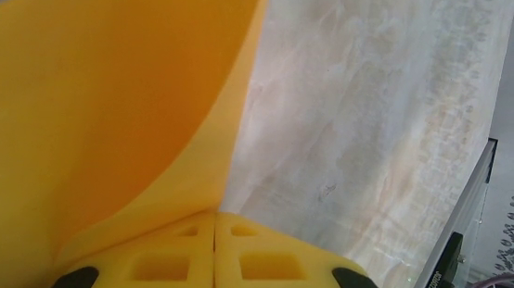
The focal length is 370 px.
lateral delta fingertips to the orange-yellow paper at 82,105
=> Left 24 mm.
